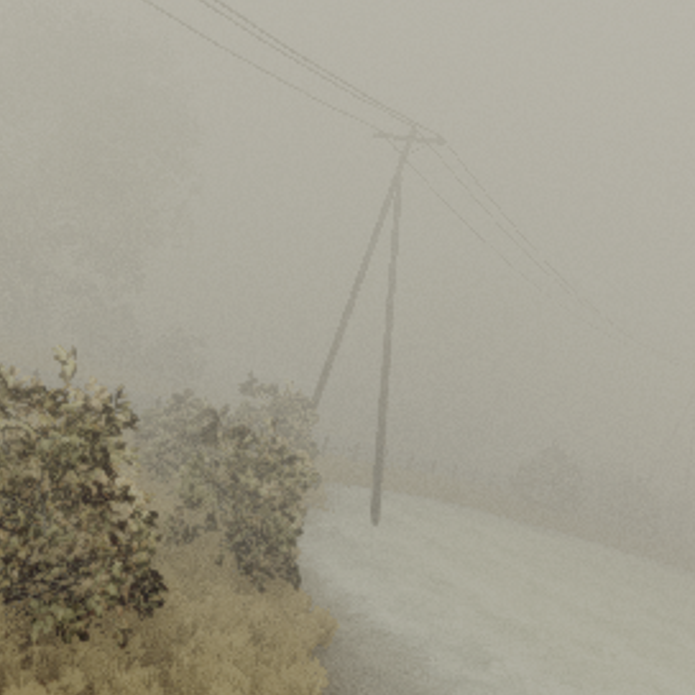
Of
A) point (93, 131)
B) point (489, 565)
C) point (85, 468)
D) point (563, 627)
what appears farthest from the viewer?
point (93, 131)

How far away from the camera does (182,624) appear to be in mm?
10396

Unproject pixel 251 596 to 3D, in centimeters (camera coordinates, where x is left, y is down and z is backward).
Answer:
(145, 360, -1225)

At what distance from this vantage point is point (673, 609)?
29704 mm

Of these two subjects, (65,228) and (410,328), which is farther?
(410,328)

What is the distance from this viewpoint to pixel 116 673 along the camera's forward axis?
8300 mm

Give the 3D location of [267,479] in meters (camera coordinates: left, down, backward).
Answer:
(1.37, 2.11, -13.58)

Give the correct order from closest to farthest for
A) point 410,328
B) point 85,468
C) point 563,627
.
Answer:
point 85,468 → point 563,627 → point 410,328

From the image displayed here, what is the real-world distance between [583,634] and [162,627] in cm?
1405

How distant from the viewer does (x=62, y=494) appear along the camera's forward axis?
910 cm

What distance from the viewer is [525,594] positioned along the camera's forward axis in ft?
75.7

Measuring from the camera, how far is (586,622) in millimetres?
22284

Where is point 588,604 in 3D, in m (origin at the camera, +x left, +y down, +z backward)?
(-6.88, 7.33, -25.05)

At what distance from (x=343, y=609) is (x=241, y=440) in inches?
147

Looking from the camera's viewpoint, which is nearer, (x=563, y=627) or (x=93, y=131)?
(x=563, y=627)

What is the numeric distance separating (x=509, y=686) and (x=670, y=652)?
10.1 m

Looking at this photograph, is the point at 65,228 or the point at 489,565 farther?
the point at 65,228

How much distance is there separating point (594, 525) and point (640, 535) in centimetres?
467

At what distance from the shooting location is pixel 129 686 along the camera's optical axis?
7.56 metres
